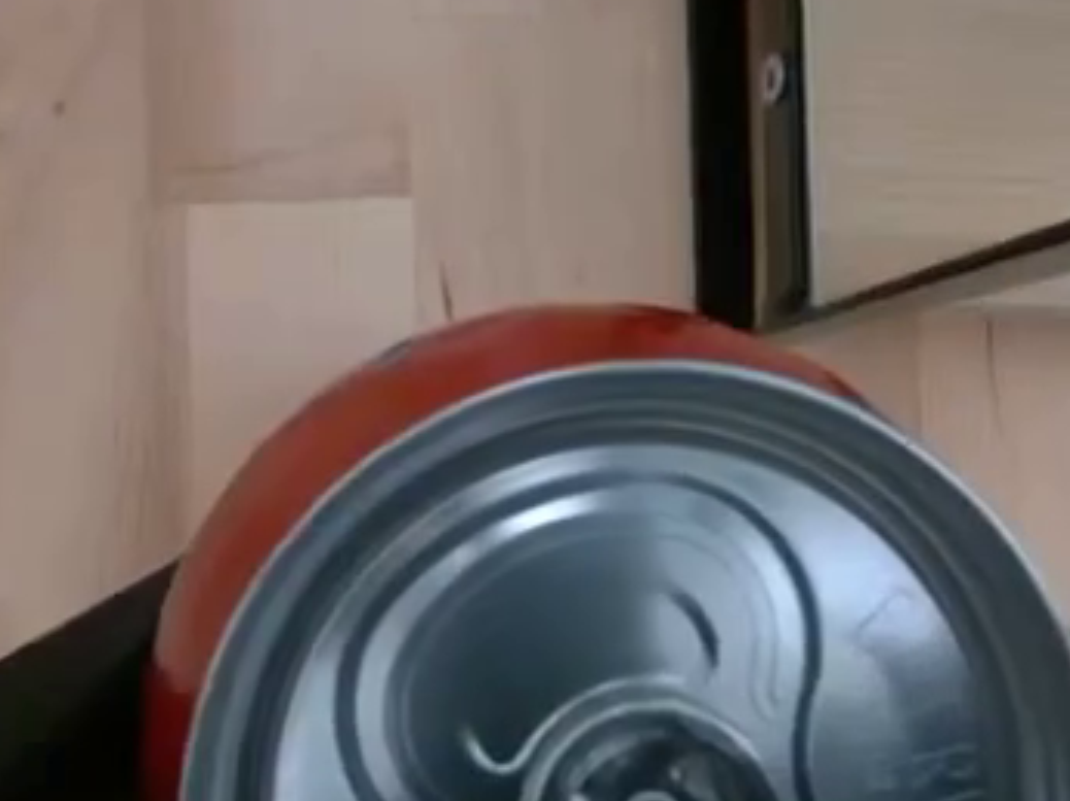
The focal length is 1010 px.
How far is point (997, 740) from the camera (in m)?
0.067
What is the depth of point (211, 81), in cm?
17.2
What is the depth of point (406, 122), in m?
0.175
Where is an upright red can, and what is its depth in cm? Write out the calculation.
Position in the image: (623, 681)
Edge pixels: (156, 635), (1068, 635)
Size in the image = 1068 - 156 = 912 px
True size ≈ 6.5 cm
Distance from the camera = focal length × true size / size in the image = 1010 × 6.5 / 912 = 7.2 cm
